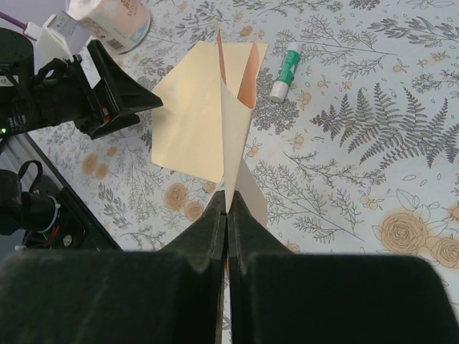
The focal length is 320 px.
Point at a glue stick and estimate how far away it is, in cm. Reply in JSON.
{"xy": [281, 85], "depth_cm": 41.1}
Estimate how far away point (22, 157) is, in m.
0.691
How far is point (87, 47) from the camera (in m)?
0.398
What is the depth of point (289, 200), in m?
0.375
